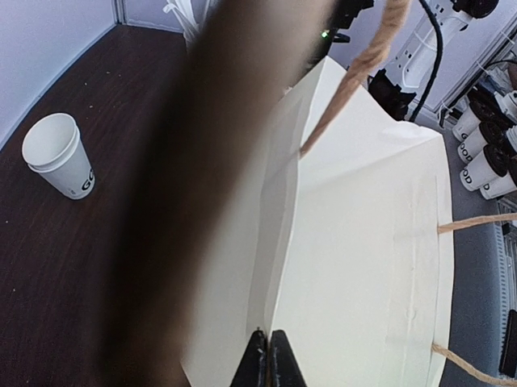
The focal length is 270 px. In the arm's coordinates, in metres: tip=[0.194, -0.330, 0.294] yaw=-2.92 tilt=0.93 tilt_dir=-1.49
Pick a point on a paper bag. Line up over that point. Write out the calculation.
Paper bag: at (327, 253)
Where the gripper would land: (229, 336)
Error right in the image: about 0.071 m
Error up in the image: about 0.070 m
Image right, in the arm's axes = (cos(yaw), sin(yaw)) = (cos(-2.92), sin(-2.92)) = (-0.976, -0.220)
Image up, in the arm's axes = (-sin(yaw), cos(yaw)) = (0.220, -0.976)
Move = error right * image right + error up * image up = 0.071 * (-0.976, -0.220) + 0.070 * (0.220, -0.976) = (-0.054, -0.084) m
New position = tip + move = (0.194, -0.330) + (-0.054, -0.084) = (0.140, -0.414) m
Length of the move = sqrt((-0.054)^2 + (-0.084)^2) = 0.100 m
Lined up to begin with (within 0.02 m)? 0.100 >= 0.02, so no
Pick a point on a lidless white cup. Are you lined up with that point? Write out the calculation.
Lidless white cup: at (52, 149)
Where the gripper would land: (229, 336)
Error right in the image: about -0.282 m
Error up in the image: about 0.211 m
Image right, in the arm's axes = (cos(yaw), sin(yaw)) = (cos(-2.92), sin(-2.92)) = (-0.976, -0.220)
Image up, in the arm's axes = (-sin(yaw), cos(yaw)) = (0.220, -0.976)
Move = error right * image right + error up * image up = -0.282 * (-0.976, -0.220) + 0.211 * (0.220, -0.976) = (0.322, -0.144) m
New position = tip + move = (0.194, -0.330) + (0.322, -0.144) = (0.516, -0.474) m
Length of the move = sqrt(0.322^2 + (-0.144)^2) = 0.353 m
Lined up (within 0.02 m)? 0.353 >= 0.02, so no
